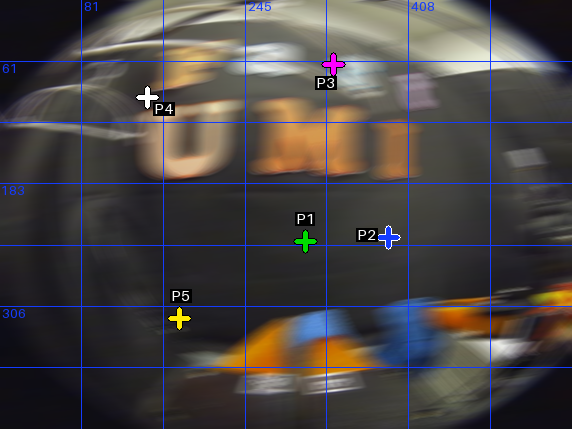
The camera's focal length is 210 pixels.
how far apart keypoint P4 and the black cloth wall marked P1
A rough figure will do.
About 88 centimetres.

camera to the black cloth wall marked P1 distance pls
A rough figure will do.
About 78 centimetres.

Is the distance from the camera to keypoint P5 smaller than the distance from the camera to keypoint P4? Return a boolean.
False

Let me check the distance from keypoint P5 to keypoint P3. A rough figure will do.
About 143 centimetres.

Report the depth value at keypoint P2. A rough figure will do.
About 85 centimetres.

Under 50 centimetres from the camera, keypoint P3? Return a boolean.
False

